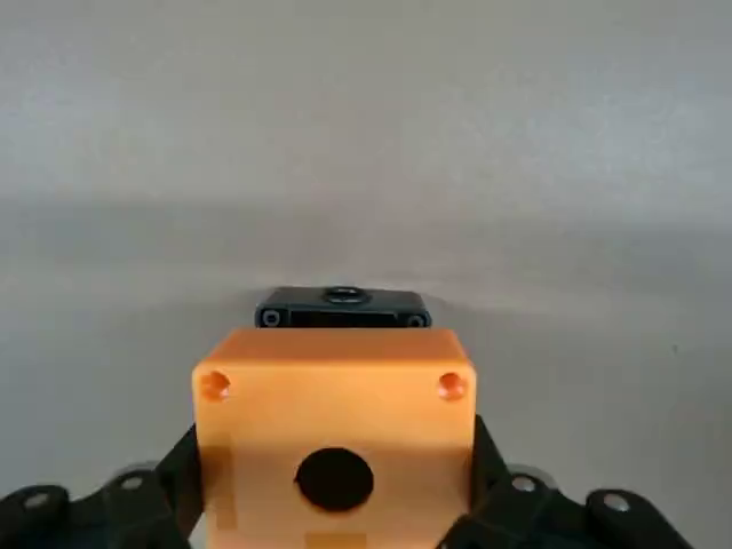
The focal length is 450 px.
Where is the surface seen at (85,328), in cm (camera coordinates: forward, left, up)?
(20.8, 13.4, -2.3)

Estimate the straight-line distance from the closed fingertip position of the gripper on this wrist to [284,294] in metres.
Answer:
0.06

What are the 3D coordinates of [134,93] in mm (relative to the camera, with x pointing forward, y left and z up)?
(188, 100, 80)

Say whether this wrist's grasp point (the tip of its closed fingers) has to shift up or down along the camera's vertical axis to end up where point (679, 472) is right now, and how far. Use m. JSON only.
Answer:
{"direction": "down", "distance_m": 0.048}

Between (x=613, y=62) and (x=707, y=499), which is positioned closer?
(x=613, y=62)

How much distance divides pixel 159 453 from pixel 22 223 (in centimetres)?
12.6

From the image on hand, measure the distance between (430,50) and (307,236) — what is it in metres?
0.10

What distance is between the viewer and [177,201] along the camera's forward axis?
0.647 feet

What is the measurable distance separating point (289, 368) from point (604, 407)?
6.95 inches

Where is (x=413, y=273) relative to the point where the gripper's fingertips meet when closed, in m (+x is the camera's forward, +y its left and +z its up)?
(0.048, -0.029, 0.054)

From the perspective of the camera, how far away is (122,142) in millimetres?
192

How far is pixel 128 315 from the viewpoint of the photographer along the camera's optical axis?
0.21 m

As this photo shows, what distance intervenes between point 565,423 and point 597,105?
0.491 feet

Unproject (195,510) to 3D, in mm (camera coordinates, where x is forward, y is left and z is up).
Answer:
(117, 46, -61)

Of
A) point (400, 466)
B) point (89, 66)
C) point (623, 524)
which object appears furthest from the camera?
point (89, 66)

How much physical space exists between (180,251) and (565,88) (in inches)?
7.24

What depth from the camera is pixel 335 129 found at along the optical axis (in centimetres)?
19.1

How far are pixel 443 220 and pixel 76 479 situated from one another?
0.23m

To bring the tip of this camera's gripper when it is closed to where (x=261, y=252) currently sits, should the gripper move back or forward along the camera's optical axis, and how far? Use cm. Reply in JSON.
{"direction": "forward", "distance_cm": 4.6}

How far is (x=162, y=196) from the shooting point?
196 mm

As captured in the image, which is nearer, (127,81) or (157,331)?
(127,81)

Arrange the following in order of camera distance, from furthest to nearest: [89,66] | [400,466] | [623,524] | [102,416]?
[102,416] > [89,66] > [400,466] > [623,524]

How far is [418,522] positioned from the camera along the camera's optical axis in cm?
12.1

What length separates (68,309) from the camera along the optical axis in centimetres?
20.6

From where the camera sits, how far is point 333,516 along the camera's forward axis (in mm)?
121

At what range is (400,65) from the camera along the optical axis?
18.6 centimetres

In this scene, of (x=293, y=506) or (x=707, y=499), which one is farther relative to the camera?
(x=707, y=499)
